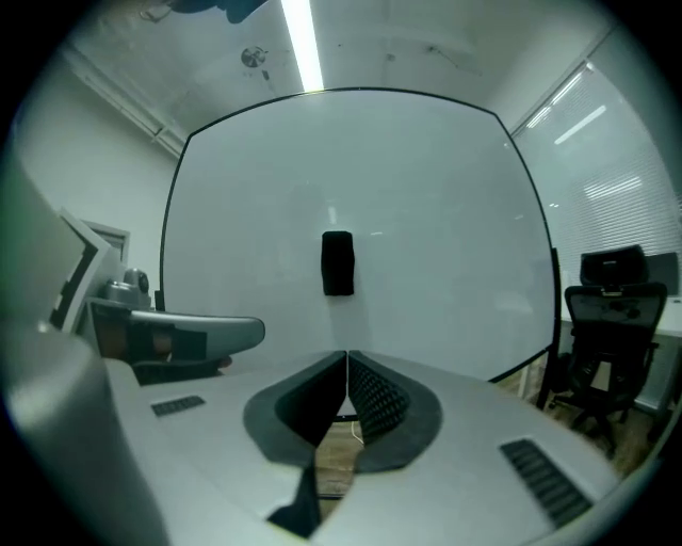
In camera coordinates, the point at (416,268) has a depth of 11 inches.
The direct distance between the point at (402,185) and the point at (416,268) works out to 7 inches.
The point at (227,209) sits 12 inches from the camera.
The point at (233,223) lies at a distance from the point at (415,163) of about 16 inches.
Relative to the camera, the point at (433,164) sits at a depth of 12 inches.
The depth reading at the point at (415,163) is 12 inches.
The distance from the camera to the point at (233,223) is 12 inches.
